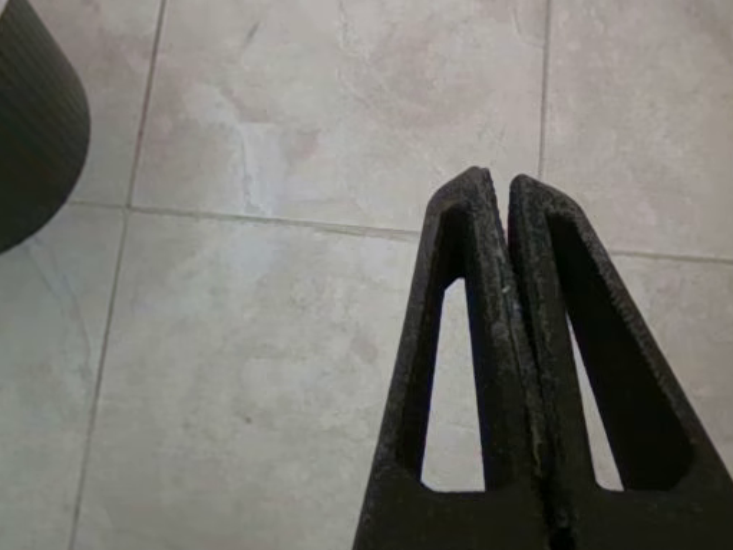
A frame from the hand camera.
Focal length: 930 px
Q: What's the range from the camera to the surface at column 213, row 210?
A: Approx. 692 mm.
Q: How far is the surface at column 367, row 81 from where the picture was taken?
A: Approx. 704 mm.
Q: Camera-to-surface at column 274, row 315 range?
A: Approx. 675 mm.
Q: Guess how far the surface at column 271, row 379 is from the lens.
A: Approx. 665 mm.
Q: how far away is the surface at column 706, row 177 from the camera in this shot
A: Approx. 675 mm.
